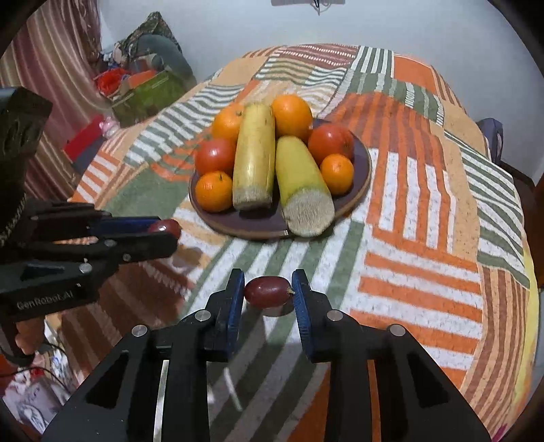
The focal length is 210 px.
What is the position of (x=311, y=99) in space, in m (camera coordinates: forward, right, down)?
(0.301, 0.078, -0.211)

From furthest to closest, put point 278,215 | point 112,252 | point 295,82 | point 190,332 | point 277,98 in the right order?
point 295,82, point 277,98, point 278,215, point 112,252, point 190,332

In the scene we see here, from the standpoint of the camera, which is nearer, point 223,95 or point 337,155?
point 337,155

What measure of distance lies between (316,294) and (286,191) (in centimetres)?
7.4

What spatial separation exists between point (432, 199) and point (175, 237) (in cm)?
22.1

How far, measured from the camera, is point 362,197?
17.0 cm

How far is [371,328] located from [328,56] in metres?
0.575

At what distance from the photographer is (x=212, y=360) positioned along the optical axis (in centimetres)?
6.4

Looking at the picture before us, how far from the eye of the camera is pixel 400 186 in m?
0.167

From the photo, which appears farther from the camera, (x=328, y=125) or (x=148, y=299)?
(x=328, y=125)

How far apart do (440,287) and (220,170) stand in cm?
21.5

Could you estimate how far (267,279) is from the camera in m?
0.117

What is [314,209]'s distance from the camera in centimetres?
13.4

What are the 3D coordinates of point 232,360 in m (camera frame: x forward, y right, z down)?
(0.111, -0.021, 0.085)

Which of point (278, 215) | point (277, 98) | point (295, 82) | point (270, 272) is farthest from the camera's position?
point (295, 82)

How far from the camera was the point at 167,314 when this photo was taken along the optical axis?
138 mm

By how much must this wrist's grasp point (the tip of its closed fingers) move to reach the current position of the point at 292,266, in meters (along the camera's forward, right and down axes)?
(0.016, 0.018, -0.008)

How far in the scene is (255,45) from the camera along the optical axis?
954 millimetres

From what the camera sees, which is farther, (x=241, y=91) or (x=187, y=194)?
(x=241, y=91)

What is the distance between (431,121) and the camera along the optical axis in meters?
0.251

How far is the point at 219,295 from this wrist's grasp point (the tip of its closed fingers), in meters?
0.044

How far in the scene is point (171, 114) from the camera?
1.144 ft

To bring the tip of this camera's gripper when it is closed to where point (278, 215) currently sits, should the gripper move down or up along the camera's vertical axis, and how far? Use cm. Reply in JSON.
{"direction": "up", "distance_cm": 4.5}

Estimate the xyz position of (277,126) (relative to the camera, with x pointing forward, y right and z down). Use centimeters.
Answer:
(20.4, 1.3, -10.4)

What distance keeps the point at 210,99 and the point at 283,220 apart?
37.1 centimetres

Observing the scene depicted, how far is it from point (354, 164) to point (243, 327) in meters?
0.170

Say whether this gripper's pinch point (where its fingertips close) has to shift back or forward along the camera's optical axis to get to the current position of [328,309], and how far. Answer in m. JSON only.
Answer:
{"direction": "back", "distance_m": 0.046}
